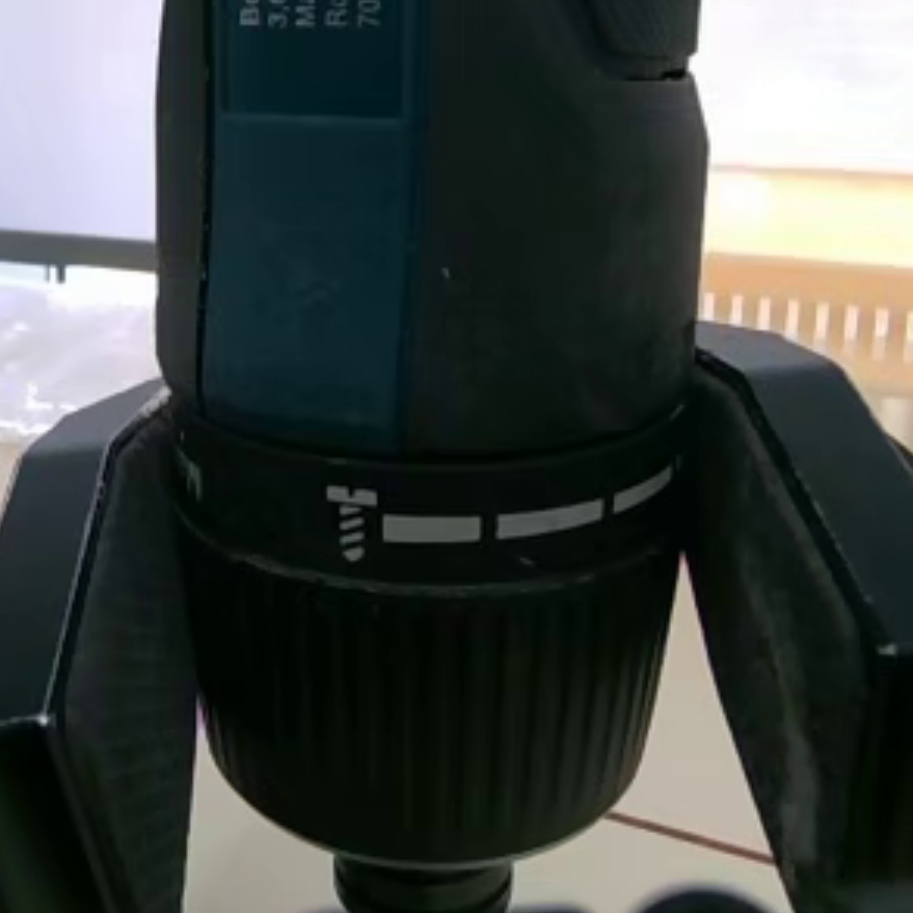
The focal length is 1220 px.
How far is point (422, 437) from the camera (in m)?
0.077
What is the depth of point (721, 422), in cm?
8.2
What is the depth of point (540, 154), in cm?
7.3
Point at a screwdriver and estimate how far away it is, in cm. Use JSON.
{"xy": [437, 51], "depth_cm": 7.1}
